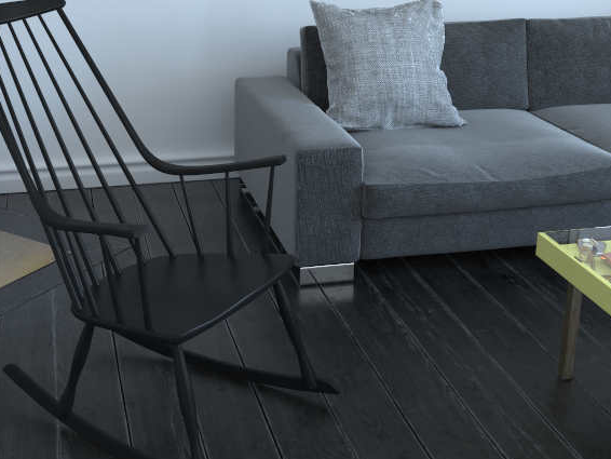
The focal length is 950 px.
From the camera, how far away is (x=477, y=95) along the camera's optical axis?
12.7ft

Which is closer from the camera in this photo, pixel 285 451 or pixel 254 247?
pixel 285 451

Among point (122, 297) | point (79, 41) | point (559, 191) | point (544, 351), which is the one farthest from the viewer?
point (559, 191)

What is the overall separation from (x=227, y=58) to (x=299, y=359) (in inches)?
72.7

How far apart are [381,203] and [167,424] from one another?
3.49 ft

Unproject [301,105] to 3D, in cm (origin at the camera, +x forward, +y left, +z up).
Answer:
(346, 1, 45)

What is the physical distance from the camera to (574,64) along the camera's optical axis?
3.95m

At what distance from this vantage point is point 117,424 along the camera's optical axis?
242 centimetres

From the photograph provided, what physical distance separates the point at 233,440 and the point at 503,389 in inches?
29.8

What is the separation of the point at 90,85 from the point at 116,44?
204 millimetres

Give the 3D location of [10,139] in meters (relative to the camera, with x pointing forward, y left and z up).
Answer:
(2.19, 0.69, 0.21)

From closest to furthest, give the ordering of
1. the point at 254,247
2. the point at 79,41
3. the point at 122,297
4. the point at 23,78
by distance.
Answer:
1. the point at 122,297
2. the point at 79,41
3. the point at 254,247
4. the point at 23,78

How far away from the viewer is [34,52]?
12.4 feet

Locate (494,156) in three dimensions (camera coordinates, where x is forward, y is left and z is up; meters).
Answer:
(3.32, -0.65, 0.26)

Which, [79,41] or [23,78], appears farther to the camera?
[23,78]

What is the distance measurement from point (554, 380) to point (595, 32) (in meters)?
1.85

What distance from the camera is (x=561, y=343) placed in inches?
105

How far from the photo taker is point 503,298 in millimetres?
3138

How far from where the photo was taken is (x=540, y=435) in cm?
244

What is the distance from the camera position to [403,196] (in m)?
3.10

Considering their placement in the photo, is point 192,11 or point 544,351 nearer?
point 544,351

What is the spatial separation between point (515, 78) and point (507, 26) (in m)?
0.21

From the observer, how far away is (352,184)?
10.1 ft
